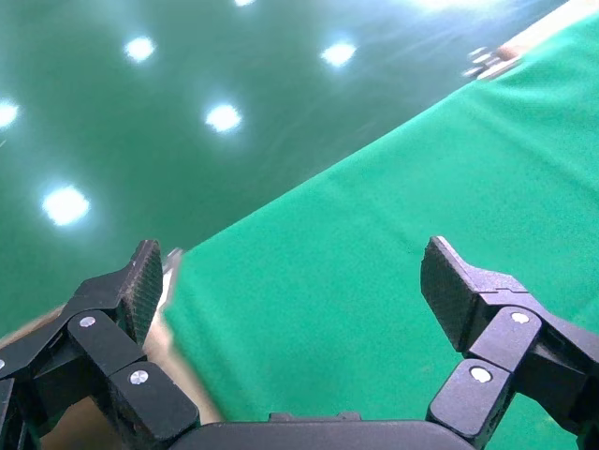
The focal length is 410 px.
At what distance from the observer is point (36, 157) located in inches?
21.20

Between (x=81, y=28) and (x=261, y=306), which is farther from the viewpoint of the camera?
(x=81, y=28)

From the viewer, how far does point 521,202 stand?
0.547 meters

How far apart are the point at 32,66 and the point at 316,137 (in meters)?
0.476

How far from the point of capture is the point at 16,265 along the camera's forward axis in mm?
461

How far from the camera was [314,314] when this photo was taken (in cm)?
45.9

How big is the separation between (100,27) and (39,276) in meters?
0.457

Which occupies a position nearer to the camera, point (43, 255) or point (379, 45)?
point (43, 255)

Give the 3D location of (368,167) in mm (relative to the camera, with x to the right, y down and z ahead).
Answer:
(91, -77, 561)

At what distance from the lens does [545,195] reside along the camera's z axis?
1.820 ft

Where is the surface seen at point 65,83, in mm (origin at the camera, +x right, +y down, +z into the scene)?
(-367, -221, 607)

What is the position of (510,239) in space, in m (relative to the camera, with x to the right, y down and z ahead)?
(0.256, 0.018, 0.519)

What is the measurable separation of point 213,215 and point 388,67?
37.8 cm

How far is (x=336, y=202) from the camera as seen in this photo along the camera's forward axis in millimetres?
530

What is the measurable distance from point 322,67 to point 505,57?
29.9cm

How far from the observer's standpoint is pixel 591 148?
59.9cm

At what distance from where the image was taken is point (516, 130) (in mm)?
606

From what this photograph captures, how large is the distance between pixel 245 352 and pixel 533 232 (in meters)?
0.380

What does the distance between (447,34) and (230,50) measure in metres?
0.367

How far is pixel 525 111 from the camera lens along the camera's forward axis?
2.047 ft
